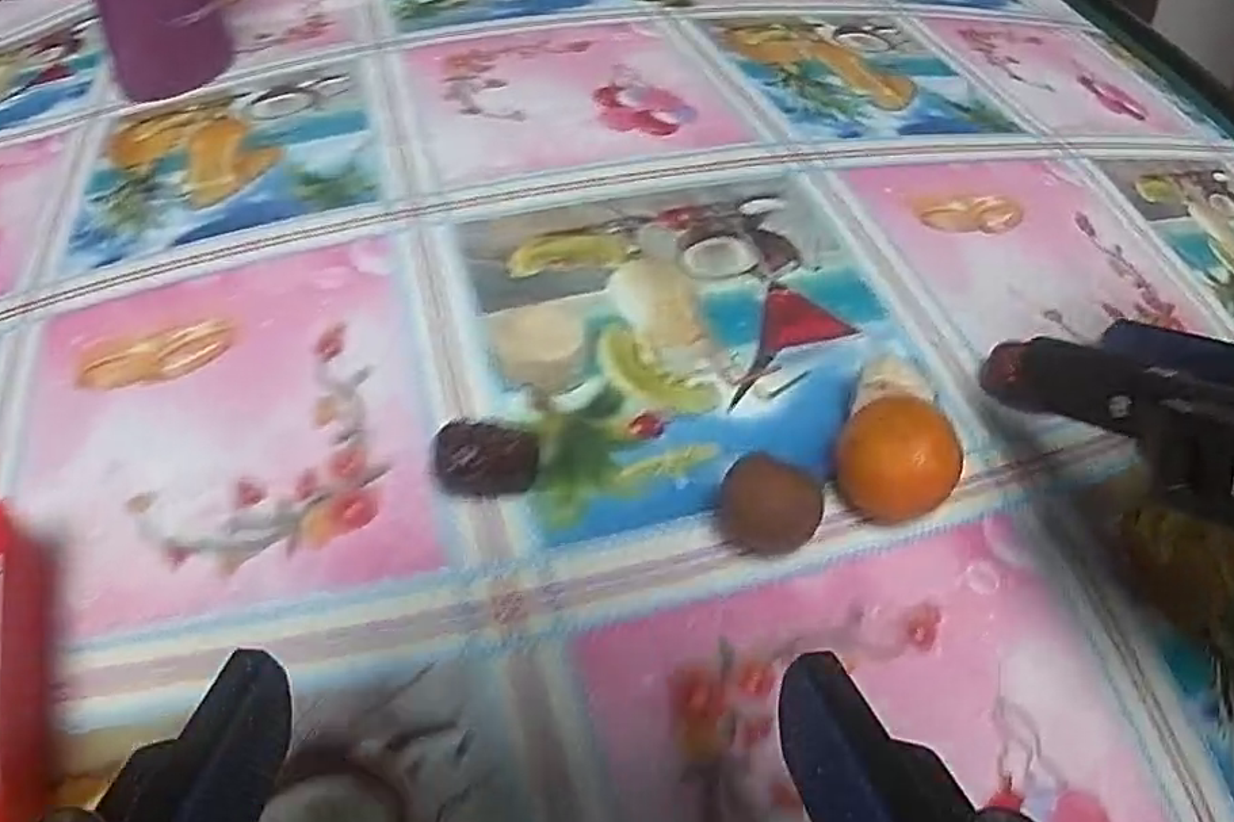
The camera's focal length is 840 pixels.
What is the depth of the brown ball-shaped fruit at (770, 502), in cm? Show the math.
Physical size ≈ 2.1 cm
Endpoints: (752, 552), (786, 462)
Apparent size = √((786 - 752)² + (552 - 462)²) = 96 px
Distance = focal length · physical size / apparent size = 840 · 2.1 / 96 = 18.4 cm
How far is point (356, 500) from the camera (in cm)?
20.6
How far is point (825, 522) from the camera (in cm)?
19.8
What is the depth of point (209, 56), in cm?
35.0
